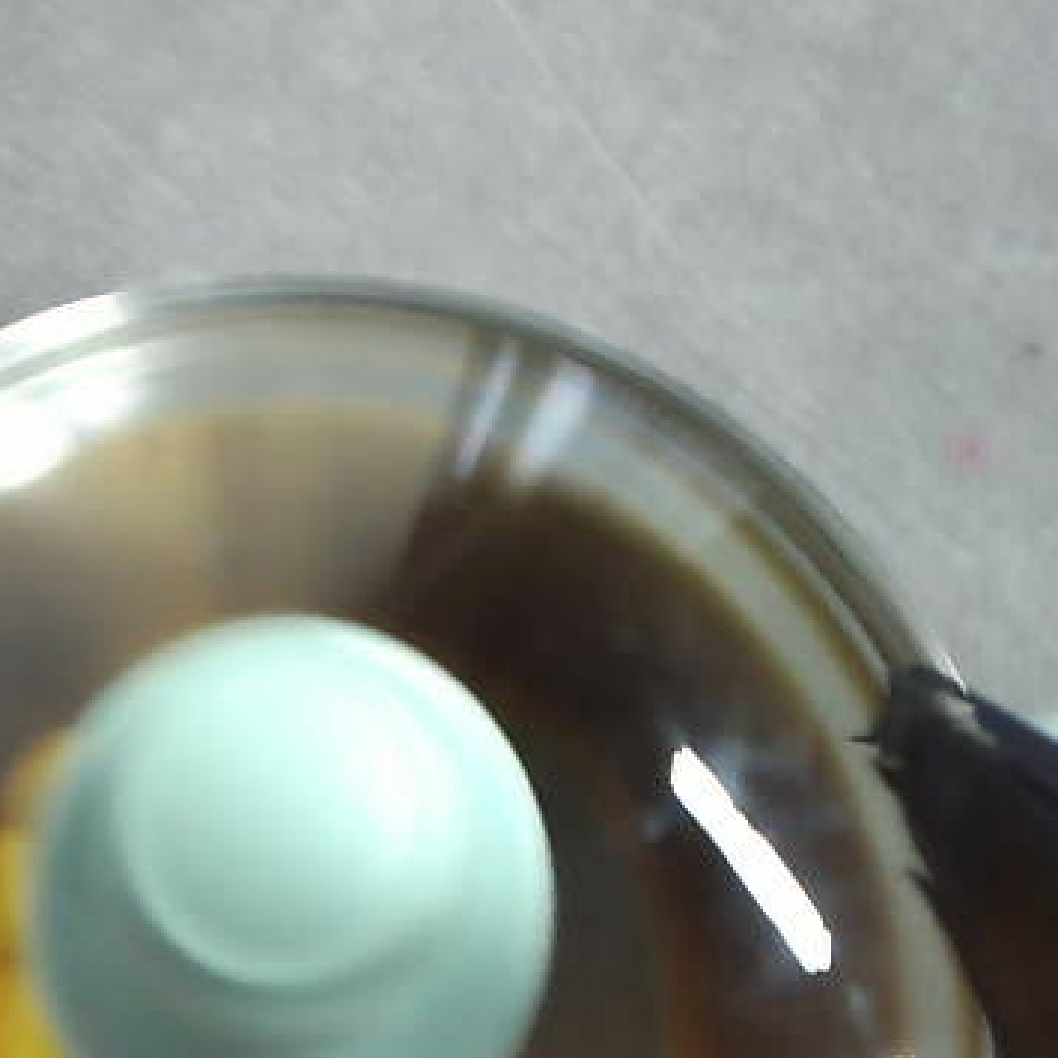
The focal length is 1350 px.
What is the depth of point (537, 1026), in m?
0.14
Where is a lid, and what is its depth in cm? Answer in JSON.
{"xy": [606, 573], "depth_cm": 16.4}
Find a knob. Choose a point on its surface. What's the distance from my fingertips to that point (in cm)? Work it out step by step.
Where the fingertips would meet: pixel (399, 717), depth ≈ 12.3 cm
Knob: pixel (299, 871), depth ≈ 10.6 cm
Ahead = object depth − fingertip depth = 10.6 − 12.3 = -1.7 cm
Right of the fingertips ≈ -0.8 cm
Down from the fingertips ≈ 0.8 cm
Straight-line distance = √(ahead² + right² + down²) = √((-1.7)² + (-0.8)² + 0.8²) = 2.0 cm
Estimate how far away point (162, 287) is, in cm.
35.3
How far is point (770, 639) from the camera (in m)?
0.16
